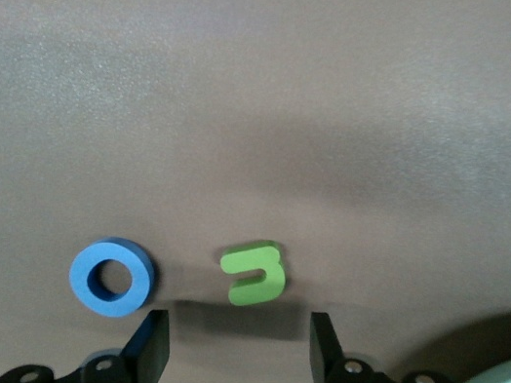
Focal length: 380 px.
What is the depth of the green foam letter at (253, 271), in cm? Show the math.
Actual size: about 2.4 cm
Edge pixels: (247, 245), (260, 302)
Size in the image = sqrt((260 - 247)^2 + (302 - 245)^2) = 58 px
Depth = focal length * actual size / size in the image = 380 * 2.4 / 58 = 15.7 cm
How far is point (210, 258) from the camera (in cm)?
15.8
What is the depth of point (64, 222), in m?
0.15
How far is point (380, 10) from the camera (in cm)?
13.8
